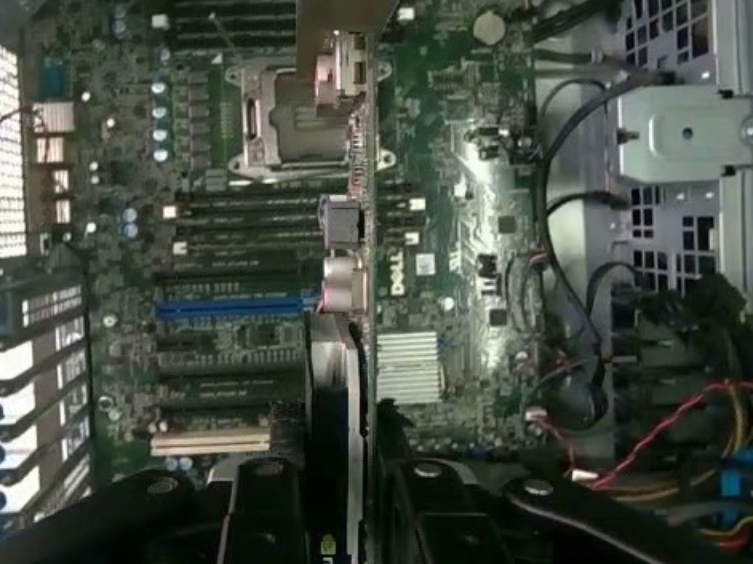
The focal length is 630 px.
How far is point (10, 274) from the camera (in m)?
0.320
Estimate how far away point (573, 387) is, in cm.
39.3
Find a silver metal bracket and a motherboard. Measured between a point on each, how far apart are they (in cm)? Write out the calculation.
Silver metal bracket: pixel (681, 133), depth ≈ 31.6 cm
Motherboard: pixel (199, 170), depth ≈ 38.9 cm
Offset across the image ≈ 25.7 cm
Depth offset = 38.9 - 31.6 = 7.3 cm
Straight-line distance = √(offset across the image² + depth offset²) = √(25.7² + 7.3²) = 26.7 cm
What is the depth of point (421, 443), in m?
0.395
